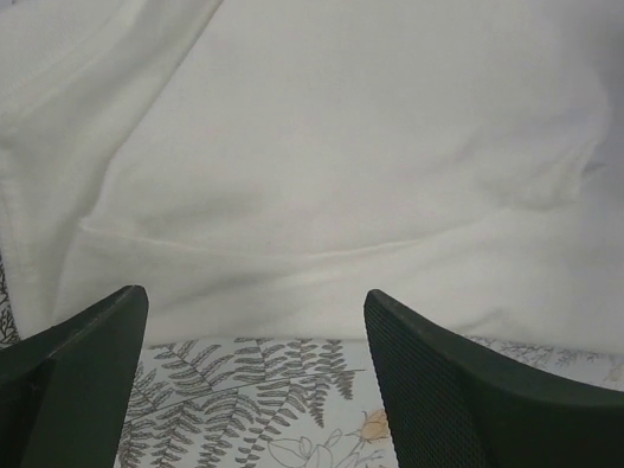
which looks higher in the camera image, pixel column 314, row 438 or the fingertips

The fingertips.

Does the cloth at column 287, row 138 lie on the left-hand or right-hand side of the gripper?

Right.

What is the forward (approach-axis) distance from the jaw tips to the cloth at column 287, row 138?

Roughly 7.5 centimetres.

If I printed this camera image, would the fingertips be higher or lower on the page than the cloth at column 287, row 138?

Lower.

